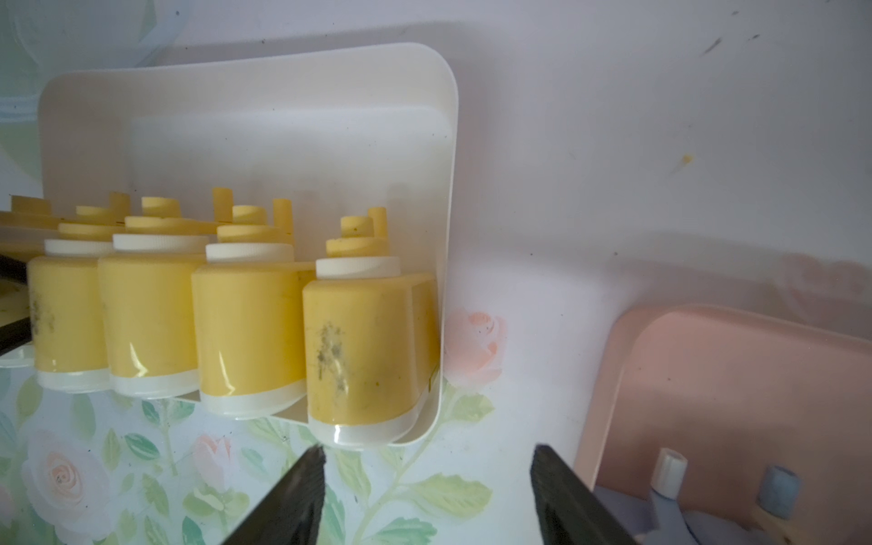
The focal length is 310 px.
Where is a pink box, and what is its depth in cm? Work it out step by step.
Location: (731, 377)
Endpoints: (719, 516), (767, 316)
Size in pixels = √((767 − 719)² + (516 − 316)²) = 206 px
Real size ≈ 10.4 cm
Distance from the camera = focal length × real size ÷ size in pixels = 310 × 10.4 ÷ 206 = 15.7 cm
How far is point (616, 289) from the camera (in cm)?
16.9
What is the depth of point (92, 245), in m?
0.157
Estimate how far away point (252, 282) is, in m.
0.126
